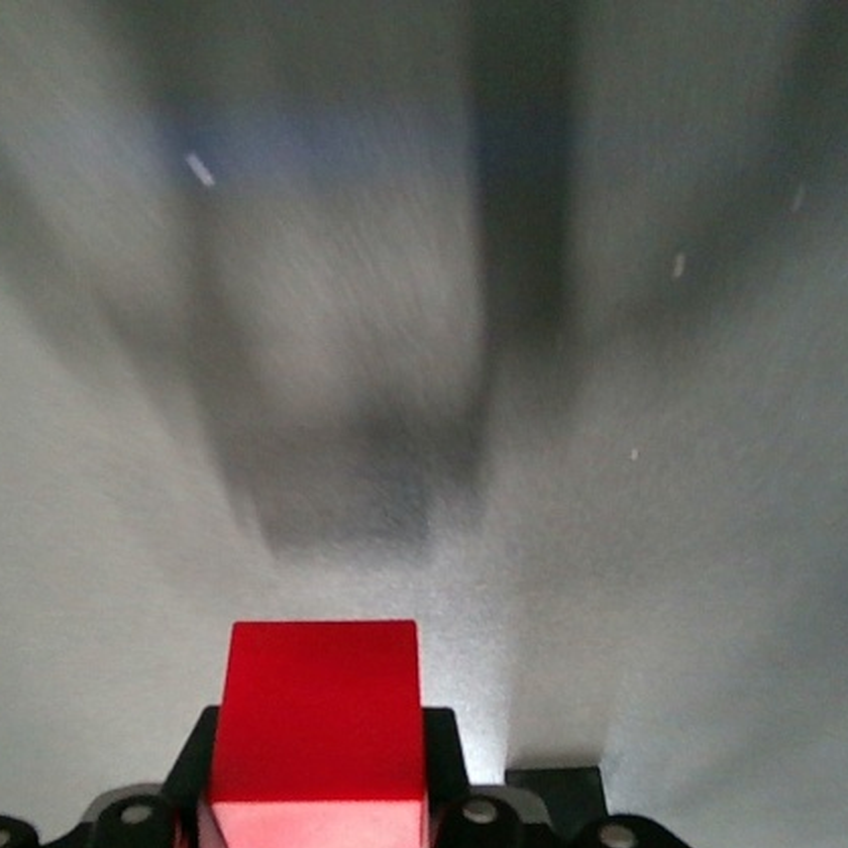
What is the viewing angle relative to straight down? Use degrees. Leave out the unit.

46

